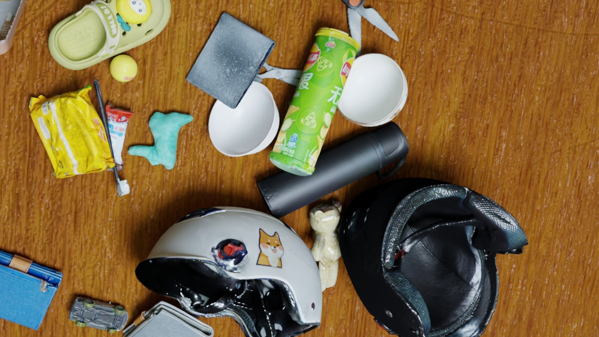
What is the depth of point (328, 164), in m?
0.849
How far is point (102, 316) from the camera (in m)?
0.862
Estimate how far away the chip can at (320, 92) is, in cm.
83.3
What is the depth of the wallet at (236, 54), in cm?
82.9
